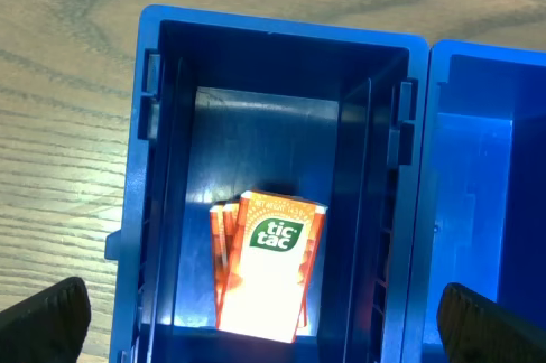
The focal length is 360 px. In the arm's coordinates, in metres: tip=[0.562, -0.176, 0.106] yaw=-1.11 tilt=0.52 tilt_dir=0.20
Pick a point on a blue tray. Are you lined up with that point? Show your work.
Blue tray: pixel (463, 178)
Where the gripper would land: (245, 259)
Error right in the picture ~ 0.122 m
Error up in the picture ~ 0.037 m
Picture right, in the arm's axes = (cos(yaw), sin(yaw)) = (cos(-1.11), sin(-1.11)) = (0.445, -0.896)
Picture up, in the arm's axes = (-sin(yaw), cos(yaw)) = (0.896, 0.445)
Move = error right * picture right + error up * picture up = 0.122 * (0.445, -0.896) + 0.037 * (0.896, 0.445) = (0.087, -0.093) m
Target = tip + move = (0.562, -0.176) + (0.087, -0.093) = (0.649, -0.269) m
Length of the move = sqrt(0.087**2 + (-0.093)**2) = 0.127 m
Lined up (within 0.02 m)? 0.127 >= 0.02, so no
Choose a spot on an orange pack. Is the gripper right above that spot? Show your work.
Orange pack: pixel (279, 221)
Where the gripper would land: (245, 259)
Error right in the picture ~ 0.013 m
Error up in the picture ~ 0.017 m
Picture right, in the arm's axes = (cos(yaw), sin(yaw)) = (cos(-1.11), sin(-1.11)) = (0.445, -0.896)
Picture up, in the arm's axes = (-sin(yaw), cos(yaw)) = (0.896, 0.445)
Move = error right * picture right + error up * picture up = 0.013 * (0.445, -0.896) + 0.017 * (0.896, 0.445) = (0.021, -0.004) m
Target = tip + move = (0.562, -0.176) + (0.021, -0.004) = (0.583, -0.180) m
Length of the move = sqrt(0.021**2 + (-0.004)**2) = 0.021 m
Lined up (within 0.02 m)? 0.021 >= 0.02, so no
